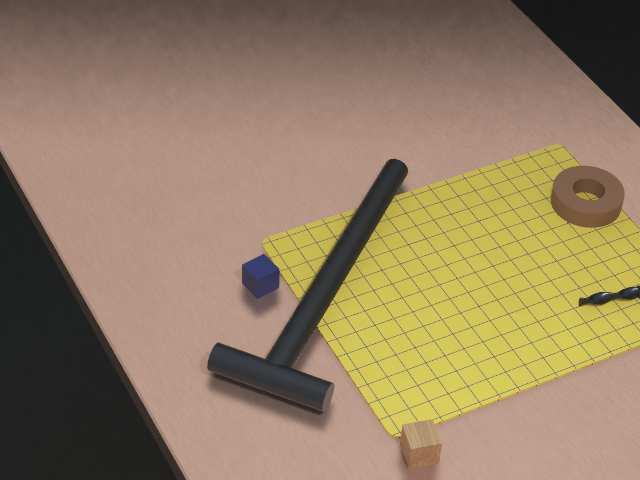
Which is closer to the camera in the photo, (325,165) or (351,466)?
(351,466)

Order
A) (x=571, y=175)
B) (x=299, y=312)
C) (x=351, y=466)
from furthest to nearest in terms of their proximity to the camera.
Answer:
(x=571, y=175)
(x=299, y=312)
(x=351, y=466)

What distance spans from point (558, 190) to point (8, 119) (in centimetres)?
57.0

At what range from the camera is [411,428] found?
4.262ft

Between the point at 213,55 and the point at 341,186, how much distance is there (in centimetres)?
25.0

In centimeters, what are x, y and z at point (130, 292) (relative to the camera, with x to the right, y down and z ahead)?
(-17.6, 4.9, 143.6)

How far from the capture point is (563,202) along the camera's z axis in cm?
151.5

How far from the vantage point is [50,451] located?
2.224 meters

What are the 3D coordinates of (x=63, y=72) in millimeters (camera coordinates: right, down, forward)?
(-276, -180, 1666)

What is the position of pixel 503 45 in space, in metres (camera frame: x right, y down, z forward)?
(0.205, -0.217, 1.730)

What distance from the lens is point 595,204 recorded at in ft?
4.969

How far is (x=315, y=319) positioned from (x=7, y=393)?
1027 mm

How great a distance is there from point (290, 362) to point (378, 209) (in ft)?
0.699

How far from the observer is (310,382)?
1.332 m

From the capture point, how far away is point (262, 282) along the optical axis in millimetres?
1426

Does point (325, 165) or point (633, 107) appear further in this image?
point (633, 107)

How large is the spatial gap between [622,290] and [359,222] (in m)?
0.255

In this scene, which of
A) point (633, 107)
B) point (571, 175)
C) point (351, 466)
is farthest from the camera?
point (633, 107)

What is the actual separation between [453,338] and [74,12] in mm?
627

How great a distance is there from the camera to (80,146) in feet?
5.187

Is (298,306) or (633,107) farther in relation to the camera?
(633,107)

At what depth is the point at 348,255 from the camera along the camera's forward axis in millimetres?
1449

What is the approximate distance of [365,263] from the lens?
4.827ft
